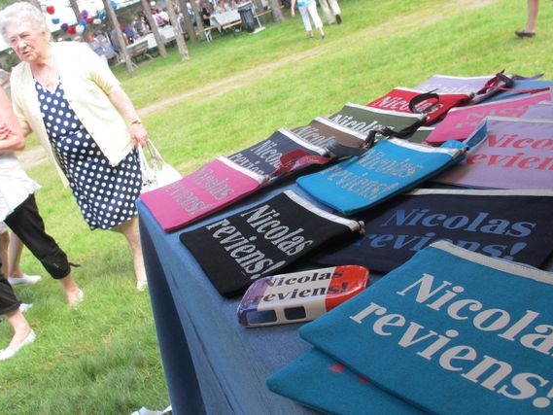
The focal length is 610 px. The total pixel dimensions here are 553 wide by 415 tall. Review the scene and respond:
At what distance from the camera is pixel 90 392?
3.04 m

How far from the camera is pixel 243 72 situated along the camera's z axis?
13.7 meters

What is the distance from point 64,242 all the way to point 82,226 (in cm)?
38

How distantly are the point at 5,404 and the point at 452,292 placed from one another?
3053 mm

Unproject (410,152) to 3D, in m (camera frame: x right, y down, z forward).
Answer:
(0.33, -0.13, 1.49)

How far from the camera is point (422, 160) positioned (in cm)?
141

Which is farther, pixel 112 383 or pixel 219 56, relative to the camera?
pixel 219 56

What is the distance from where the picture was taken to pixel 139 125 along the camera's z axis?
12.5 ft

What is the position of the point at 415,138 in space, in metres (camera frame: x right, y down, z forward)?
(0.39, -0.19, 1.72)

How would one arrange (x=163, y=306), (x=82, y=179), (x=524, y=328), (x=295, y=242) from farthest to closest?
(x=82, y=179), (x=163, y=306), (x=295, y=242), (x=524, y=328)

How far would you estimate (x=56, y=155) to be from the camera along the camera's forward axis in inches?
151

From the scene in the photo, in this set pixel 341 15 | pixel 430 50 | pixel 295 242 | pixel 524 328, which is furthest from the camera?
pixel 341 15

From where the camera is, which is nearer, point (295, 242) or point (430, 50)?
point (295, 242)

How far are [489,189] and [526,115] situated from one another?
1.50ft

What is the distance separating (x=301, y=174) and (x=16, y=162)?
263 cm

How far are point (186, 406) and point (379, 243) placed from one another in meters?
1.30

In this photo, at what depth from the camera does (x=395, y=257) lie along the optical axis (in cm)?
106

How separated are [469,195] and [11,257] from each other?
4402 millimetres

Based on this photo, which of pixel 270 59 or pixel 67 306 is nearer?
pixel 67 306

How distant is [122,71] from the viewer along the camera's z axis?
24.1 m

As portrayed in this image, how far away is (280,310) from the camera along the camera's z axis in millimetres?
961

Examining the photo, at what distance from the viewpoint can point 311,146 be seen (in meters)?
1.81

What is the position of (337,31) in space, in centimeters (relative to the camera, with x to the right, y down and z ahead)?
(148, -425, 1479)
